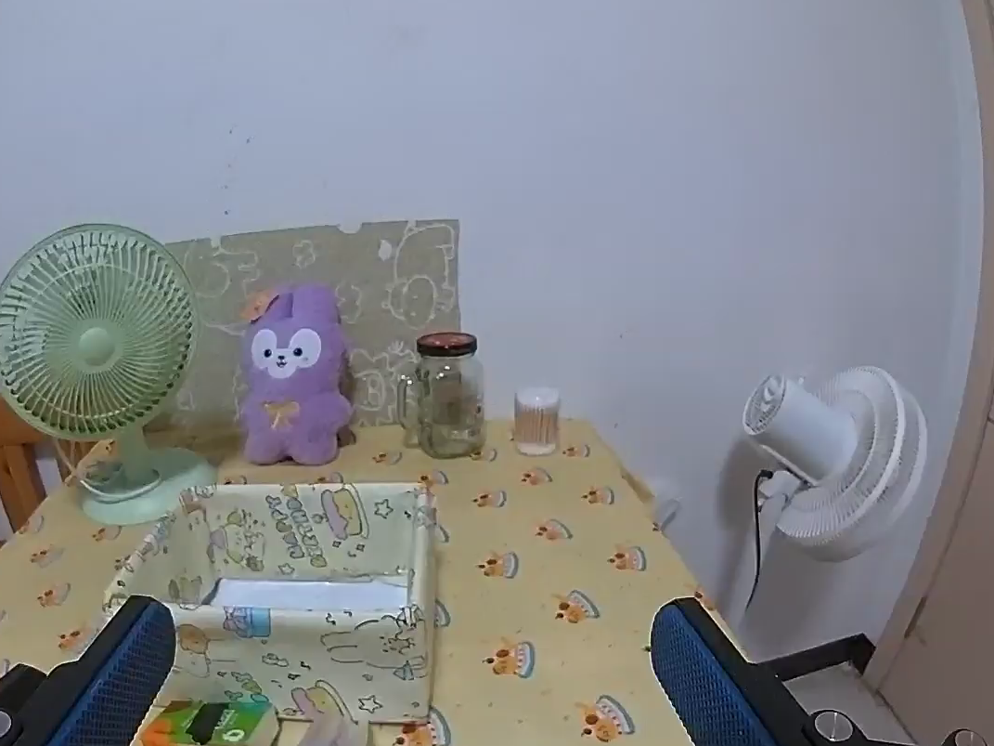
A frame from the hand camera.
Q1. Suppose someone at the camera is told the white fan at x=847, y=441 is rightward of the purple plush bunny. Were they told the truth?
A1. yes

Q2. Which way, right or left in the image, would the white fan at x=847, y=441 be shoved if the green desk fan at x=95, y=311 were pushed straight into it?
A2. right

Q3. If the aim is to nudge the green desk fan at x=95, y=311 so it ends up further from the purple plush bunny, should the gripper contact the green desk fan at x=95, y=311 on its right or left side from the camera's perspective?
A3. right

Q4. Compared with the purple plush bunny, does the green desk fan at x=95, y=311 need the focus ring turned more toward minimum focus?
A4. yes

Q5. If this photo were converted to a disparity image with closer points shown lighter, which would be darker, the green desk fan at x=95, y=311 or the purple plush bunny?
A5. the purple plush bunny

